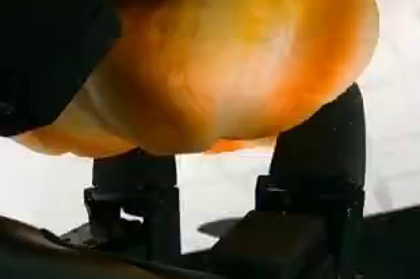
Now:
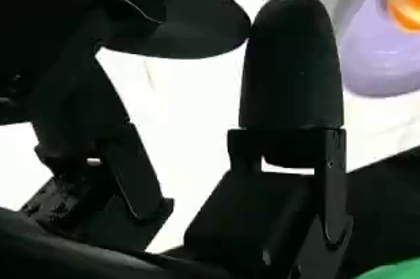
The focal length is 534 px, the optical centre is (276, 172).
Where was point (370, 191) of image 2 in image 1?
out of view
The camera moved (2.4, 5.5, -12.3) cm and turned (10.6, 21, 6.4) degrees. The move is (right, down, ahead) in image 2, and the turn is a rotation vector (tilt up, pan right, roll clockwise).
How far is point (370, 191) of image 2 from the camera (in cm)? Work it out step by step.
Same point in image 1: out of view, so can't triangulate
Depth by eye ≈ 96.4 cm
